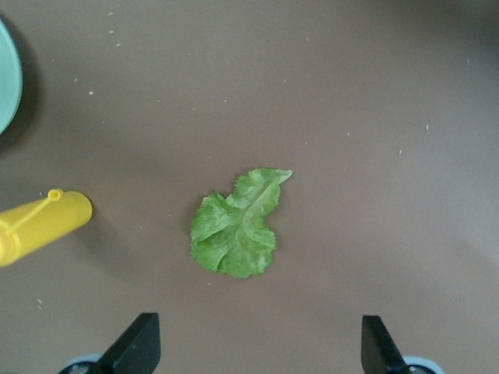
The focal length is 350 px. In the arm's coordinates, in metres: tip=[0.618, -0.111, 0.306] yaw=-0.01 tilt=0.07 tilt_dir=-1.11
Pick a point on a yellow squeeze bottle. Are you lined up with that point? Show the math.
Yellow squeeze bottle: at (24, 229)
Spot straight below the gripper: (268, 201)
Error right in the image ≈ -0.233 m
Error up in the image ≈ -0.001 m
Image right, in the arm's axes = (cos(yaw), sin(yaw)) = (cos(-0.01), sin(-0.01)) = (1.000, -0.010)
Image up, in the arm's axes = (-sin(yaw), cos(yaw)) = (0.010, 1.000)
Move = error right × image right + error up × image up = -0.233 × (1.000, -0.010) + (-0.001) × (0.010, 1.000) = (-0.233, 0.001) m
Goal = tip + move = (0.618, -0.111) + (-0.233, 0.001) = (0.385, -0.110) m
Distance to move = √((-0.233)² + 0.001²) = 0.233 m
Lined up (within 0.02 m)? 0.233 ≥ 0.02, so no
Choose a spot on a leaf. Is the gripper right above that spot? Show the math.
Leaf: at (233, 241)
Spot straight below the gripper: (268, 201)
Error right in the image ≈ -0.047 m
Error up in the image ≈ -0.054 m
Image right, in the arm's axes = (cos(yaw), sin(yaw)) = (cos(-0.01), sin(-0.01)) = (1.000, -0.010)
Image up, in the arm's axes = (-sin(yaw), cos(yaw)) = (0.010, 1.000)
Move = error right × image right + error up × image up = -0.047 × (1.000, -0.010) + (-0.054) × (0.010, 1.000) = (-0.048, -0.054) m
Goal = tip + move = (0.618, -0.111) + (-0.048, -0.054) = (0.570, -0.165) m
Distance to move = √((-0.048)² + (-0.054)²) = 0.072 m
Lined up (within 0.02 m)? 0.072 ≥ 0.02, so no
